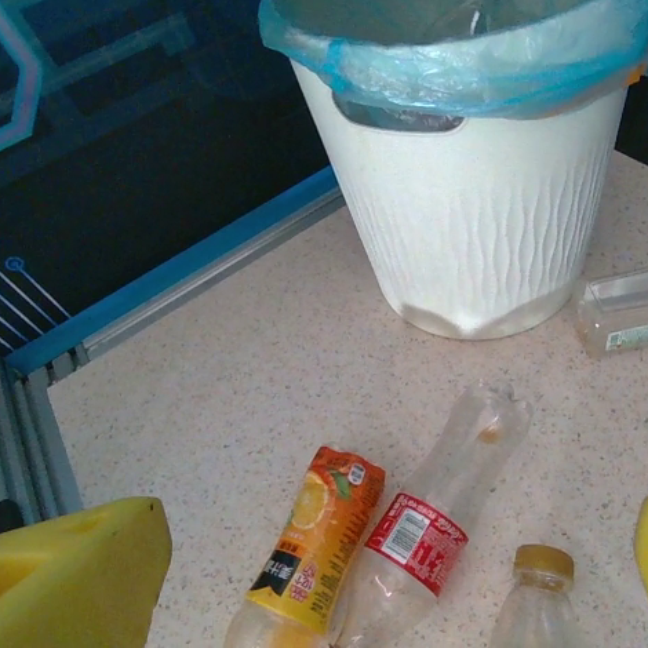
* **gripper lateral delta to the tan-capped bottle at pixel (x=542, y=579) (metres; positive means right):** +0.097
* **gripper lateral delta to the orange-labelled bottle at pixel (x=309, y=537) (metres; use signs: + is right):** -0.061
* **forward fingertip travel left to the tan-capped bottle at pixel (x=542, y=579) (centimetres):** 17.6
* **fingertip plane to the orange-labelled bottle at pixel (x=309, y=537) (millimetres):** 205
